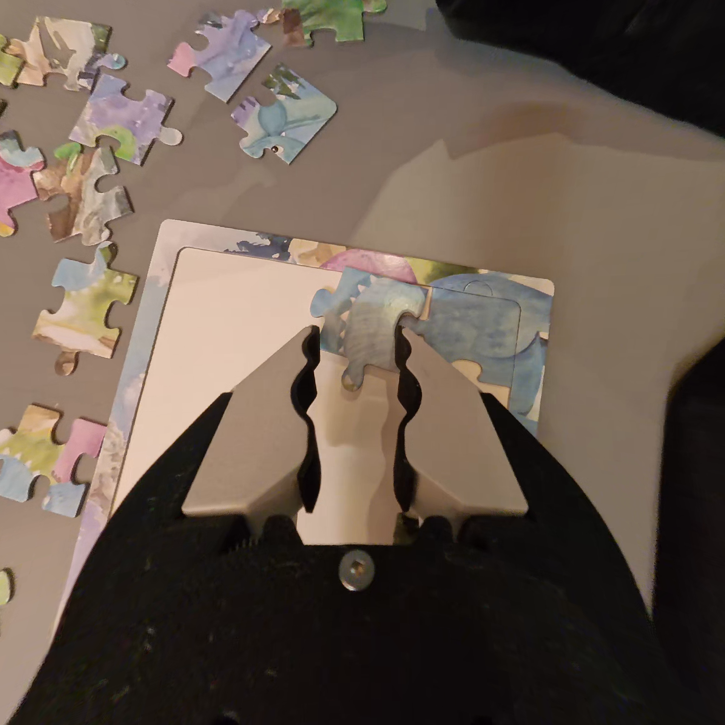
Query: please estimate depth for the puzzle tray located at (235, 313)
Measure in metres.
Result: 0.16 m
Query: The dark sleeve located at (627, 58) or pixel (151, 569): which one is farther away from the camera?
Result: the dark sleeve located at (627, 58)
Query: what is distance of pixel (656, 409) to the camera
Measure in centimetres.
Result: 15 cm
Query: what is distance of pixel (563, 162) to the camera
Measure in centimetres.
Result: 17 cm
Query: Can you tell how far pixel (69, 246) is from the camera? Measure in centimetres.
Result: 17 cm
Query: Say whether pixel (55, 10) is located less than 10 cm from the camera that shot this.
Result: no
